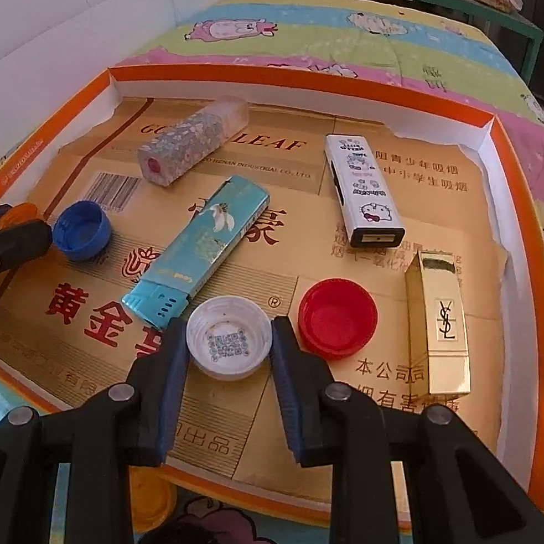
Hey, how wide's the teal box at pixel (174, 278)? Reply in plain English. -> 2.2 cm wide.
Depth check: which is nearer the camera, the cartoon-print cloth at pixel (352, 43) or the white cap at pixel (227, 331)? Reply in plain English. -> It looks like the white cap is nearer.
